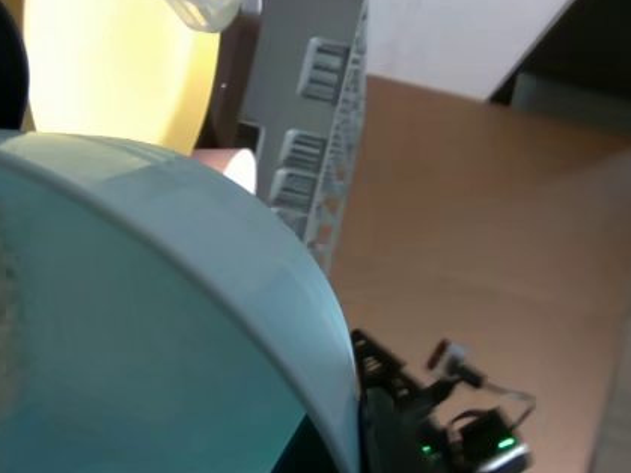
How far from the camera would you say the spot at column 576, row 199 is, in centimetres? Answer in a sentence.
The depth of the spot at column 576, row 199 is 106.6 cm.
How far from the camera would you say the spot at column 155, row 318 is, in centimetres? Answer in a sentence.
The depth of the spot at column 155, row 318 is 12.7 cm.
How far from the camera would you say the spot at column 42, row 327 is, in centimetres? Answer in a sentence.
The depth of the spot at column 42, row 327 is 12.6 cm.
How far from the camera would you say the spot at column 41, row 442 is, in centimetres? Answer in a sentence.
The depth of the spot at column 41, row 442 is 13.2 cm.
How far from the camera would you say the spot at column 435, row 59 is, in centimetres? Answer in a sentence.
The depth of the spot at column 435, row 59 is 96.5 cm.
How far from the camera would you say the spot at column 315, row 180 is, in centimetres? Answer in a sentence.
The depth of the spot at column 315, row 180 is 48.5 cm.
